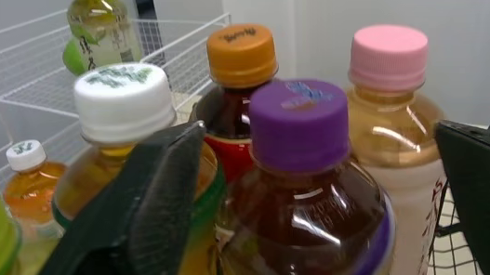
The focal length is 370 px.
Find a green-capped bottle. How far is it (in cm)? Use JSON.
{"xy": [102, 29], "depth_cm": 38.4}
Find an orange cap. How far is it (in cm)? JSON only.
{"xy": [241, 50], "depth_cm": 15.9}
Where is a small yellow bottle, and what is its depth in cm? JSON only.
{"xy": [15, 259], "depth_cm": 11.1}
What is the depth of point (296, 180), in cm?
11.2
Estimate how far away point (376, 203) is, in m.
0.120
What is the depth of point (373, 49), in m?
0.141
